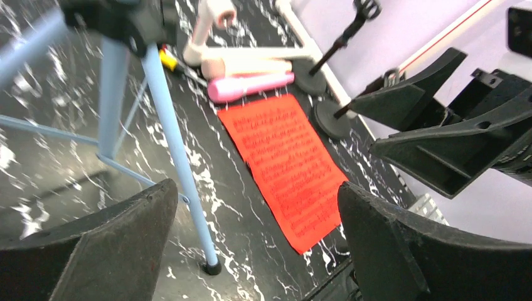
Of the red sheet-music page at (298, 175) and the leg at (152, 65), how many sit further left in the photo than the leg at (152, 65): one or none?
(1) one (2) none
2
If the pink mic at (228, 89) were moved to the opposite side of the gripper, would it then be to the left of the gripper from the camera's view?
(1) yes (2) no
2
Would someone who claims the stand at (126, 20) lies right of the image centre be mistaken?
(1) no (2) yes
2
Which vertical edge of the picture, right or left, is nearest to the stand at (126, 20)?
(1) left (2) right
1
Would the leg at (152, 65) sit on the right once the photo is rotated through 180 degrees?
(1) no (2) yes
2
If the camera were focused on the leg at (152, 65), would switching to the red sheet-music page at (298, 175) mean focusing farther away?
(1) no (2) yes
2
